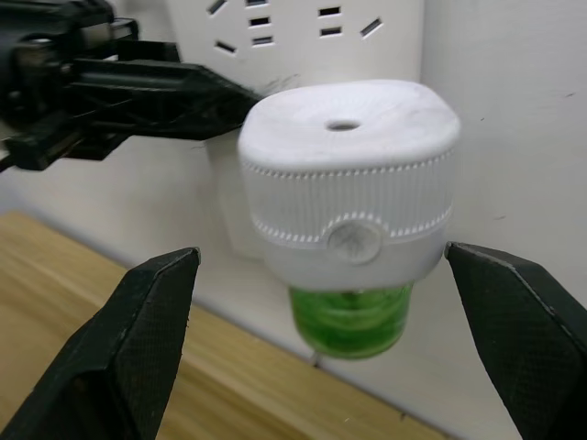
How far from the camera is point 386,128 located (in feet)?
0.278

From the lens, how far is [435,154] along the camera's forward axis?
0.259 ft

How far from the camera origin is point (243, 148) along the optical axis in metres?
0.086

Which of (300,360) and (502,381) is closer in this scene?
(502,381)

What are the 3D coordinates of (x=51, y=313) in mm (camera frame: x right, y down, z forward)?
(-266, 97, 389)

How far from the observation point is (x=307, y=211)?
0.082 m

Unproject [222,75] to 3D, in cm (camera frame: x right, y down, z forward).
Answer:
(-2.7, -5.7, 13.5)

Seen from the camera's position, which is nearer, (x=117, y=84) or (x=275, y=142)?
(x=275, y=142)

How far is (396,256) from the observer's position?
90 millimetres

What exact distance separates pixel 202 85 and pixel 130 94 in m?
0.026

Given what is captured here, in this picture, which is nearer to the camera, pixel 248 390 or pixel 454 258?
pixel 454 258

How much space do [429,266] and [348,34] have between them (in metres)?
0.081

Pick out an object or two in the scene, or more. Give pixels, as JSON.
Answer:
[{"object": "green liquid bottle", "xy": [355, 319]}]

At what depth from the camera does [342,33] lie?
4.67 inches

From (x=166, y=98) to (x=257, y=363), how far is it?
0.898ft

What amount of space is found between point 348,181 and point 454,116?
0.036 meters

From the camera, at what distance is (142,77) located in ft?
0.412

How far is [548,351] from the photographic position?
6.3 centimetres
